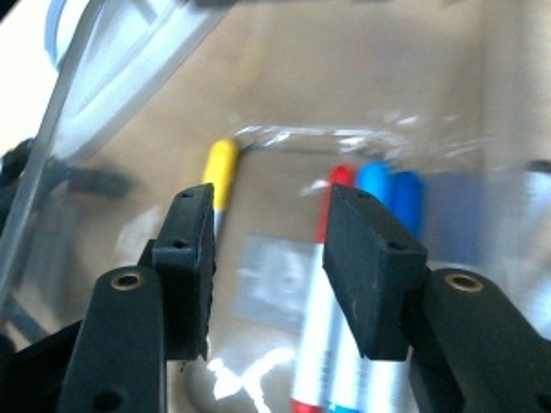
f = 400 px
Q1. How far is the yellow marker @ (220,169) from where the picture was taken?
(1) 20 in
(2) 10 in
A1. (2) 10 in

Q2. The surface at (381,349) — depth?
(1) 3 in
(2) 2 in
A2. (1) 3 in

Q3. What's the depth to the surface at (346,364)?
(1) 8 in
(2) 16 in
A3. (1) 8 in

